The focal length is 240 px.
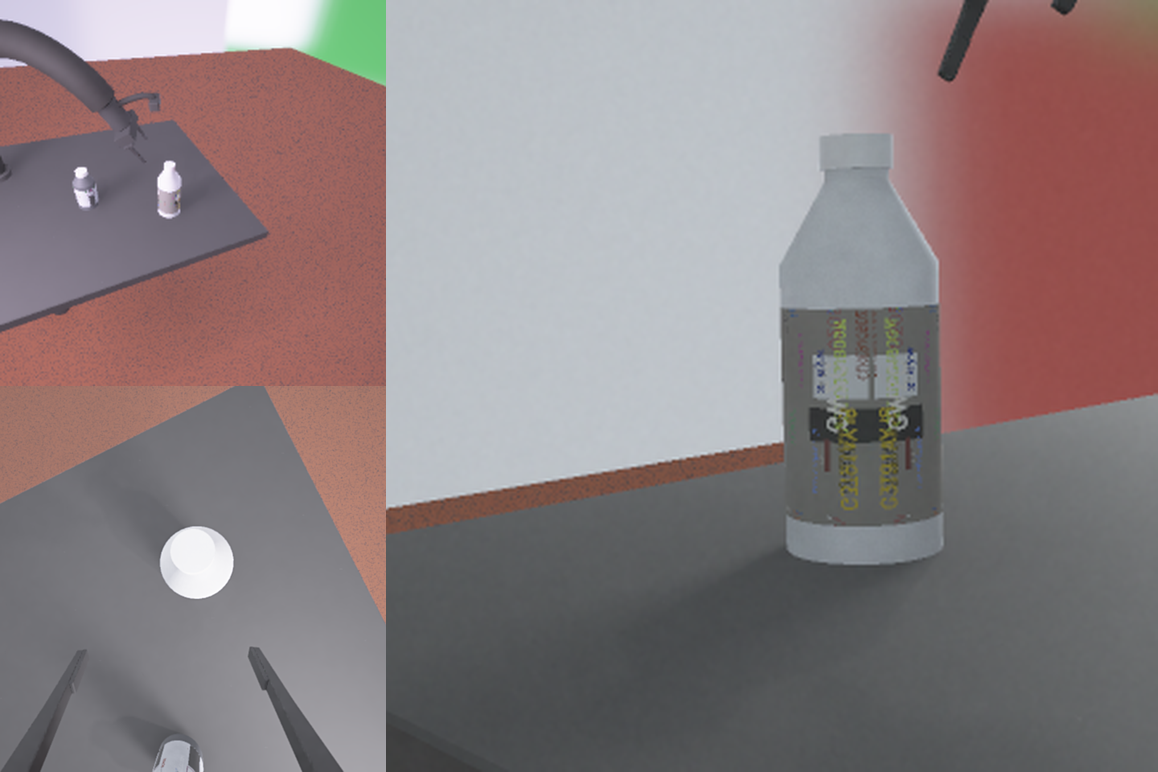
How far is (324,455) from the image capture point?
3.974ft

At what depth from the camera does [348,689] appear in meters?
0.306

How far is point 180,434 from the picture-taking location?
34.3 centimetres

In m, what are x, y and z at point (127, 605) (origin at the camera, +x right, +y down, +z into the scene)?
(-0.094, 0.037, 0.328)

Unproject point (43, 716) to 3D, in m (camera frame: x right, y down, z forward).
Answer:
(-0.055, 0.051, 0.082)

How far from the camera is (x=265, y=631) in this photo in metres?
0.316

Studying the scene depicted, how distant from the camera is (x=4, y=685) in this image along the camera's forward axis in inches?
12.93

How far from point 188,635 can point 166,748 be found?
0.137 meters

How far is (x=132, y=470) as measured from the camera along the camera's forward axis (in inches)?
13.52

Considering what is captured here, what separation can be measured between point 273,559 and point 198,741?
0.258 meters

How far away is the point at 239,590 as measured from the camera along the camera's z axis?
322mm

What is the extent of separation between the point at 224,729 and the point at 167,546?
253 mm

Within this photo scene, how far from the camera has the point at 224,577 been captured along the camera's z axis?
20.2 centimetres

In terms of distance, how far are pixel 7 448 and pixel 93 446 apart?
0.562 m

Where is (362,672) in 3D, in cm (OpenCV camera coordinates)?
(20.1, 11.2, 30.7)

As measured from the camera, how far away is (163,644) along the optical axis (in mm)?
321
